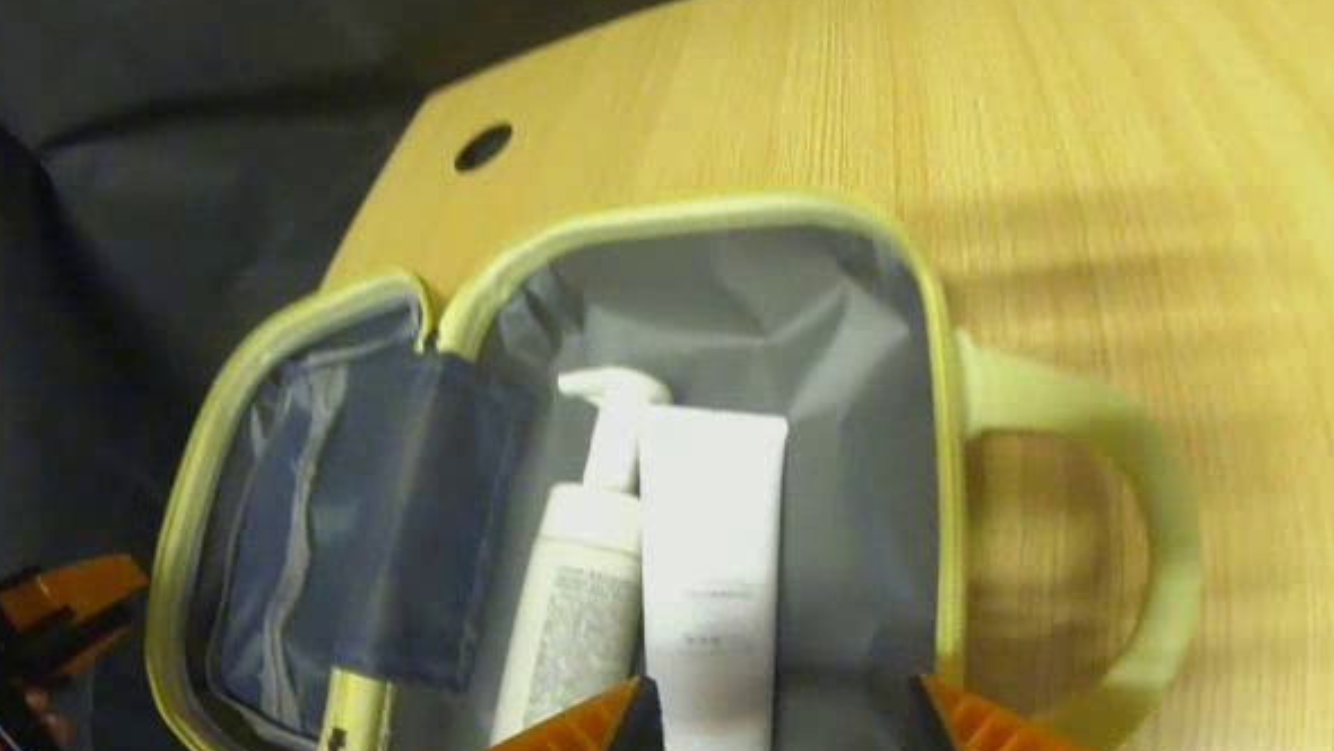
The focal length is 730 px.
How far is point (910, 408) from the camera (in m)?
0.261
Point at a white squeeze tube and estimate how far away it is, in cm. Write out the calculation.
Position in the image: (708, 449)
Opposite edges: (644, 612), (773, 617)
Apparent span = sqrt((773 - 644)^2 + (617 - 612)^2) = 129 px
Physical span: about 4.4 cm
Distance from the camera = focal length * physical span / apparent span = 730 * 4.4 / 129 = 24.9 cm
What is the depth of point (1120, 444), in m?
0.213
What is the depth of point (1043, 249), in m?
0.300
